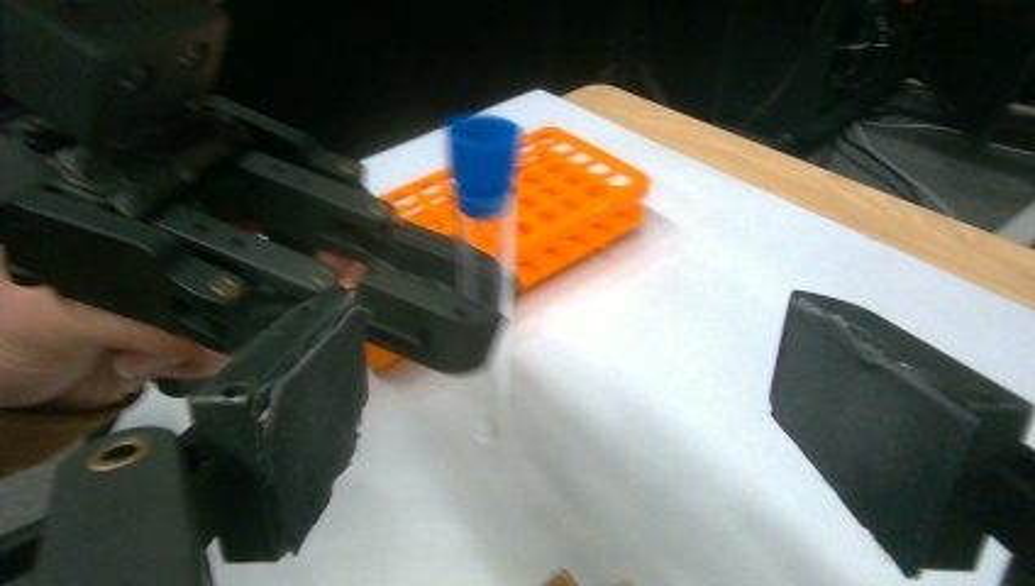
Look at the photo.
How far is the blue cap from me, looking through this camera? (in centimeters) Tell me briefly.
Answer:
Roughly 11.8 centimetres.
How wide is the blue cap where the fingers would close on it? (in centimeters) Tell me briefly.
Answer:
About 1.4 centimetres.
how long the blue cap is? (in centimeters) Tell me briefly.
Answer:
I'd guess 2.3 centimetres.
